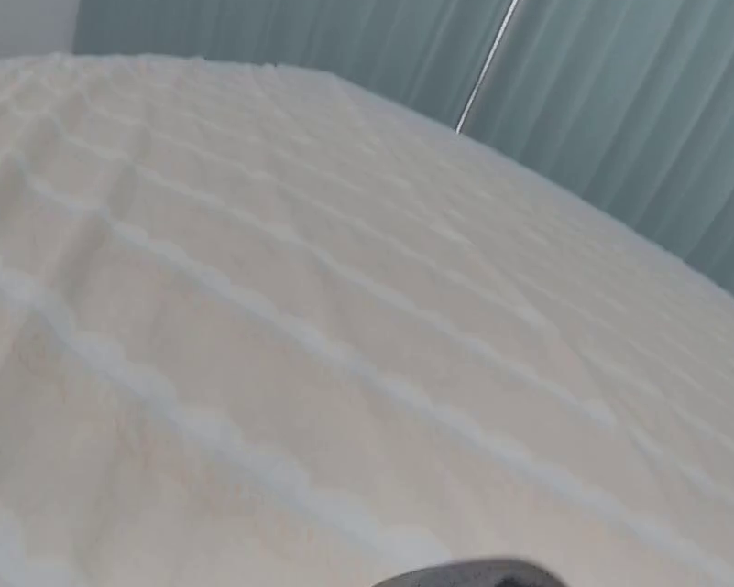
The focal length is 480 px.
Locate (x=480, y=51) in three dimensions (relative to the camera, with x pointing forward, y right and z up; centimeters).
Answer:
(130.0, 31.7, 69.9)

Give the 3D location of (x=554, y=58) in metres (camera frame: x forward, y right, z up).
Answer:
(1.231, 0.509, 0.667)

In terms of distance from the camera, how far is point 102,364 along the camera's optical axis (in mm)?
164

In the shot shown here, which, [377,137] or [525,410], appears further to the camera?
[377,137]

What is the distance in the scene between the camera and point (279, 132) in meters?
0.512

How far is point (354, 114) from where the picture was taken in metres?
0.769

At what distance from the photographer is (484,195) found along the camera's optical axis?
2.024 feet

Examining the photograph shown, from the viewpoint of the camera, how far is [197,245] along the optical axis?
25.7cm

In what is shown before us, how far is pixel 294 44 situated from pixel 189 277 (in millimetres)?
1504

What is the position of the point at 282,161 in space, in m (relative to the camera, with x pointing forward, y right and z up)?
(0.429, -0.076, 0.120)

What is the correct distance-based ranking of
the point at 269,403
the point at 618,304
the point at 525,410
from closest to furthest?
the point at 269,403 < the point at 525,410 < the point at 618,304

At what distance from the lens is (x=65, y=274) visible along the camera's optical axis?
19.8cm

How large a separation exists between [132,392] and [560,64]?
1.409 meters

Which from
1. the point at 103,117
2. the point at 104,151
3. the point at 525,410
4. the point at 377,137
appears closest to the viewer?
the point at 525,410

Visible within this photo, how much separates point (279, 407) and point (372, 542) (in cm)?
6.4

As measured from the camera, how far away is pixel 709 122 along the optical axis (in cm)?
112.2

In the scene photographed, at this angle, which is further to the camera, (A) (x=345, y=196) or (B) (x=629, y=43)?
(B) (x=629, y=43)

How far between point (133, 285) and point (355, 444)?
4.95 inches

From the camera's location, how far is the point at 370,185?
458mm

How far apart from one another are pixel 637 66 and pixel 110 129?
1.315 m

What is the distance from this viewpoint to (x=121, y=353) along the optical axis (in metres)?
0.172

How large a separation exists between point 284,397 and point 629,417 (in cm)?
22.2

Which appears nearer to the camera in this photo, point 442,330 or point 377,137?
point 442,330
